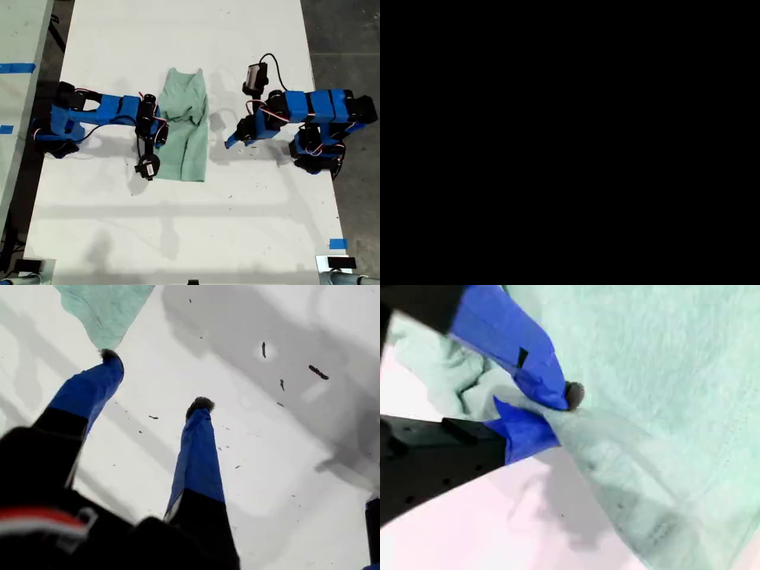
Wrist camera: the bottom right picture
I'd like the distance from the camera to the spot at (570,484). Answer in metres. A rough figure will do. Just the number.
0.14
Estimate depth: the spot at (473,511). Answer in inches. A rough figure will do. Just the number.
7
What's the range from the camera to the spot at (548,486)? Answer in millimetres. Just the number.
151
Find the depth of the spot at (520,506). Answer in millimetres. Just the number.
162
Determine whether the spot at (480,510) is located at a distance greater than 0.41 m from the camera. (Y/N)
N
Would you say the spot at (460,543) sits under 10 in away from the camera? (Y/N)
Y
